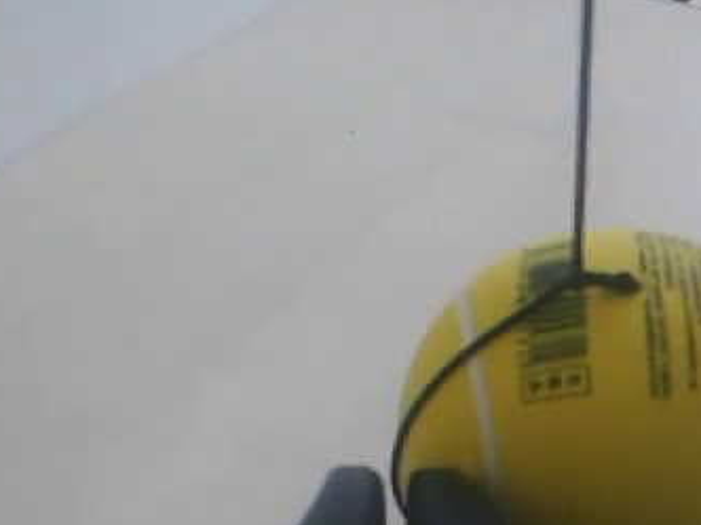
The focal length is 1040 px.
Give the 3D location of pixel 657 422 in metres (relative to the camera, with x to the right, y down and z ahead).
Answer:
(0.035, 0.019, 0.118)

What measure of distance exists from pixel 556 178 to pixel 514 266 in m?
0.500

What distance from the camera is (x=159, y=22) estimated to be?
29.97 inches

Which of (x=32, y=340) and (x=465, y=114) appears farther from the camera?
(x=465, y=114)

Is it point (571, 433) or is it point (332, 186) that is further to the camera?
point (332, 186)

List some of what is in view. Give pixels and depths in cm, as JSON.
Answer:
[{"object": "ball", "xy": [642, 456], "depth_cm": 11.8}]

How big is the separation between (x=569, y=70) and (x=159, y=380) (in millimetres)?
395

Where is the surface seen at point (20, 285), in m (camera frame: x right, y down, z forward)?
(-0.179, 0.013, 0.576)

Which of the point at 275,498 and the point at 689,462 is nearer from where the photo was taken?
the point at 689,462

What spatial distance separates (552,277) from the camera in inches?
5.08

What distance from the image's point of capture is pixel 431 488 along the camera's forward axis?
4.15 inches

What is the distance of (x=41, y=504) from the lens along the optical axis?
17.41 inches

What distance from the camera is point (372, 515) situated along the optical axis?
10.0 cm

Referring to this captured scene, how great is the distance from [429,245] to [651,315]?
0.452m

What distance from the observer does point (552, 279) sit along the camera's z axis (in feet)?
0.423

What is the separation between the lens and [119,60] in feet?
2.439

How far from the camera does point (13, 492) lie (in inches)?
17.69
